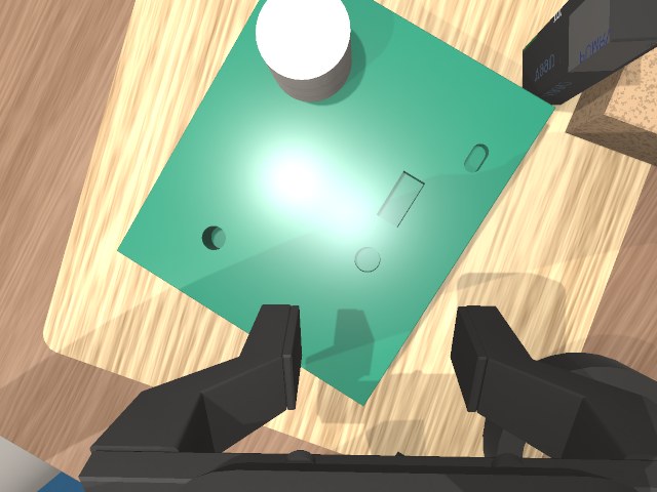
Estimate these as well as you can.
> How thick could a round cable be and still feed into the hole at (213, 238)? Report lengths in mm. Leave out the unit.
12
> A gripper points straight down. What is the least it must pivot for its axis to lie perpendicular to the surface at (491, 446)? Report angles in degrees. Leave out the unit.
90
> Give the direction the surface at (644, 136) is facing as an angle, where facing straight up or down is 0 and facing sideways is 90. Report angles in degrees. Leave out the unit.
90
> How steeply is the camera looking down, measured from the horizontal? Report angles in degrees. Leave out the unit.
85
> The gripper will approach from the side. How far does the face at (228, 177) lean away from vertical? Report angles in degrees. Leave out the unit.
90
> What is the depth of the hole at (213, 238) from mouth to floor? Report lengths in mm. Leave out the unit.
14
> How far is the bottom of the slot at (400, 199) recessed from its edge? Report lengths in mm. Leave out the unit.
6
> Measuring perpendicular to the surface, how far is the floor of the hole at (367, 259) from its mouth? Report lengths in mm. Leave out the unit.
5
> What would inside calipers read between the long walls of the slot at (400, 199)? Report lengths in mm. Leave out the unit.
12
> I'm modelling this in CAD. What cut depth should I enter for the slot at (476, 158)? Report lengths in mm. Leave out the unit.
6
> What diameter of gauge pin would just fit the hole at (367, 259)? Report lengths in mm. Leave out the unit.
13
